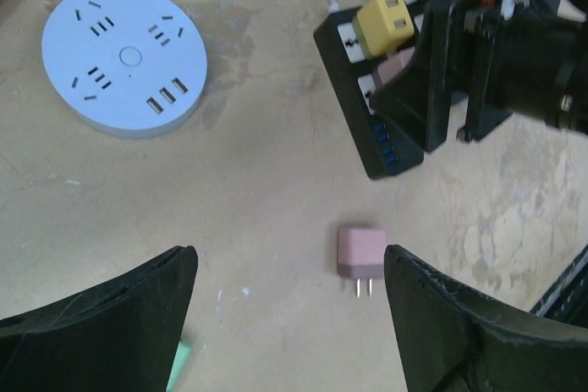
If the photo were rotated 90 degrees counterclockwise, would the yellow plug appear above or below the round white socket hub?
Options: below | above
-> above
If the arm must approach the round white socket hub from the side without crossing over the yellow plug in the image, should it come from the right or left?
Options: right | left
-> left
